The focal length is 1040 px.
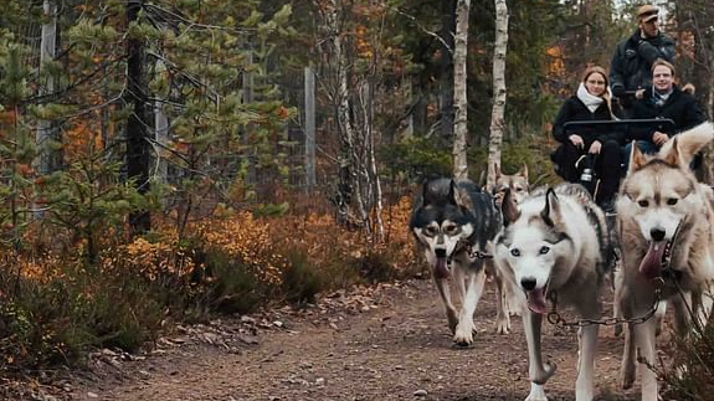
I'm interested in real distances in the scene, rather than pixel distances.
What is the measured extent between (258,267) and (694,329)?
7073 millimetres

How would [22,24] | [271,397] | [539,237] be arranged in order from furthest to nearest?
[22,24], [271,397], [539,237]

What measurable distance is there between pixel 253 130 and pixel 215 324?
99.9 inches

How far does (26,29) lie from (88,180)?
309 inches

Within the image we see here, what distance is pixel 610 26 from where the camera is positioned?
123ft

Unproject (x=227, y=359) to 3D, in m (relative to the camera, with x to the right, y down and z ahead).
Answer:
(-1.09, 1.35, 8.93)

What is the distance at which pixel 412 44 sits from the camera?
20298 millimetres

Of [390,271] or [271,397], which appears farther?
[390,271]

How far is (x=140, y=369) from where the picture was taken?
815 cm

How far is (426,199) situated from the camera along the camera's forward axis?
9.93 metres

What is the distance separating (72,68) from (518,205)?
6.06 meters

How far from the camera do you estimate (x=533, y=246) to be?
232 inches

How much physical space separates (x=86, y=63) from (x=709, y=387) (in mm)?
7701

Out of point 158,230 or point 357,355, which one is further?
point 158,230

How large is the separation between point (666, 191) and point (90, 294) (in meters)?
4.77

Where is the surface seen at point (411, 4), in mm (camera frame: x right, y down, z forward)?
(1060, -3802, 20111)

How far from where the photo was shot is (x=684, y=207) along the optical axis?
5.71m

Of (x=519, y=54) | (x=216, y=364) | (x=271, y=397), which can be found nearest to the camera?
(x=271, y=397)

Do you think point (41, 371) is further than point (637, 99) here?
No

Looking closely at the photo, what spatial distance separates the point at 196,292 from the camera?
10094 millimetres

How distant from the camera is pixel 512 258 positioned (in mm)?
5972

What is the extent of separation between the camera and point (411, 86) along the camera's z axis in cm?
2139

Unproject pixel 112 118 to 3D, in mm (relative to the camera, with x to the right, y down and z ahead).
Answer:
(-2389, -803, 10379)
